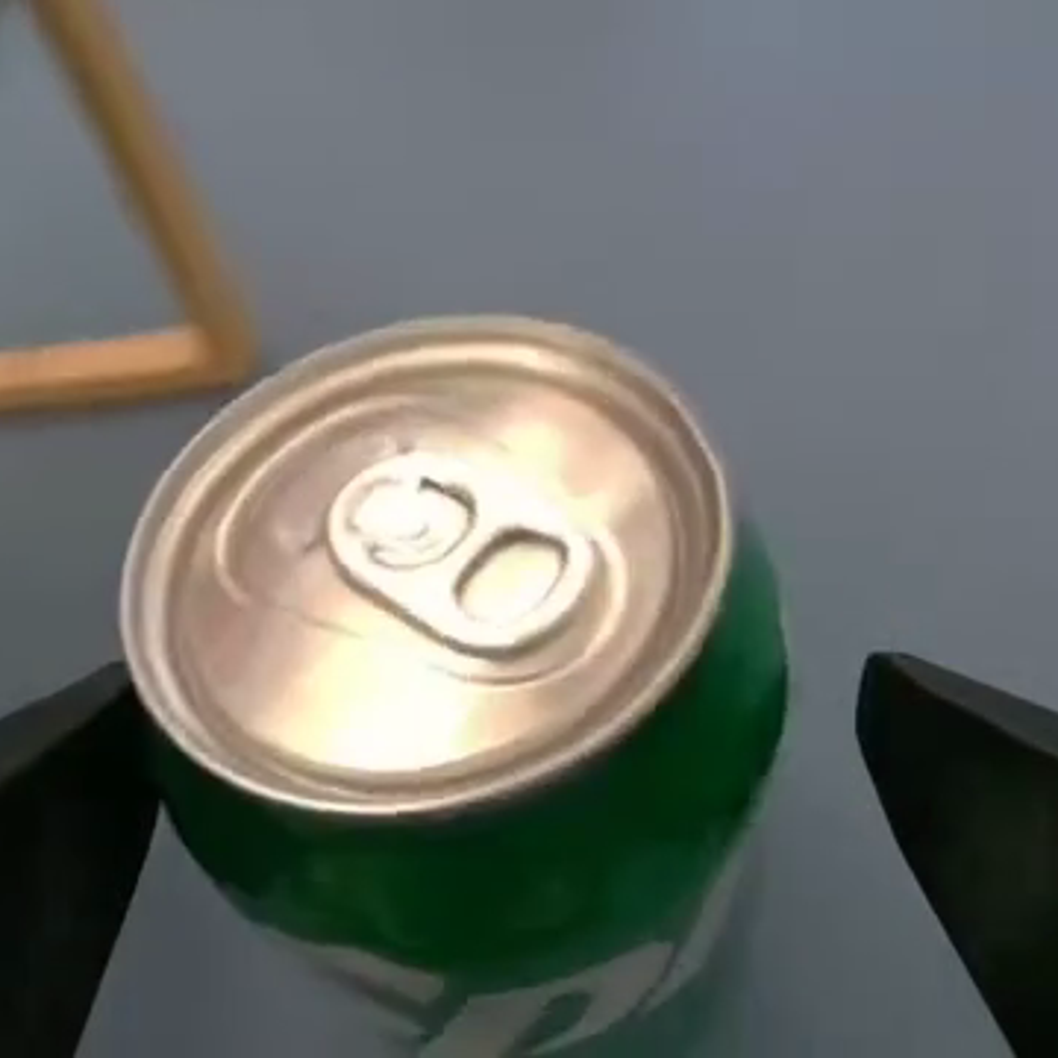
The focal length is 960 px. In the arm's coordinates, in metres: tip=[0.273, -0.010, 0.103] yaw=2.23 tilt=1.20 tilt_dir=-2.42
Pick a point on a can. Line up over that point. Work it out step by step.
Can: at (465, 692)
Where the gripper would land: (517, 703)
Error right in the image ≈ -0.003 m
Error up in the image ≈ -0.018 m
Image right, in the arm's axes = (cos(yaw), sin(yaw)) = (cos(2.23), sin(2.23)) = (-0.612, 0.790)
Image up, in the arm's axes = (-sin(yaw), cos(yaw)) = (-0.790, -0.612)
Move = error right × image right + error up × image up = -0.003 × (-0.612, 0.790) + (-0.018) × (-0.790, -0.612) = (0.016, 0.009) m
Goal = tip + move = (0.273, -0.010) + (0.016, 0.009) = (0.289, -0.001) m
Length of the move = √(0.016² + 0.009²) = 0.018 m
Lined up to begin with (within 0.02 m)? 0.018 < 0.02, so yes
